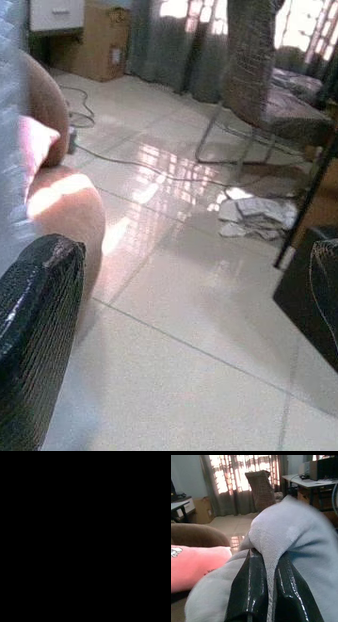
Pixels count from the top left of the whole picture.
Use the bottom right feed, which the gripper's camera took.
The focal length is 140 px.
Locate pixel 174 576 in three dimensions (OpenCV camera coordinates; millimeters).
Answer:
(-338, 162, 600)

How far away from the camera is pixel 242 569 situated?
0.225 feet

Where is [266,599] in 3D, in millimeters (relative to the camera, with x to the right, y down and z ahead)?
(5, 27, 61)

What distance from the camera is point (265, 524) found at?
9.6cm

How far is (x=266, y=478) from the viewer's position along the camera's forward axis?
1.41m

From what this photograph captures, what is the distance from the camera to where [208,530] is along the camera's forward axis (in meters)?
0.87

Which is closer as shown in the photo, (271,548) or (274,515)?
(271,548)

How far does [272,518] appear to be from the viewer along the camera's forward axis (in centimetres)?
10.1

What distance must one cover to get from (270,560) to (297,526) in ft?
0.12

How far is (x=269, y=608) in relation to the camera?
0.211 ft

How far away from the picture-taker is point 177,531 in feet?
2.67

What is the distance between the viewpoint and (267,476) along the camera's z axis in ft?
4.61

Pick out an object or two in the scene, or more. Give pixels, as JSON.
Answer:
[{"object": "chair", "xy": [263, 486]}]

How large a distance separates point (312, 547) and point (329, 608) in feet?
0.13

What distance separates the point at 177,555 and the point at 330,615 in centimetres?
69.8

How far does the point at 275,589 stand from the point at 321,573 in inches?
2.04

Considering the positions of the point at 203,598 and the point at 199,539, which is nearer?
the point at 203,598

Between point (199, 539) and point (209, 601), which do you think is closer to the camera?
point (209, 601)
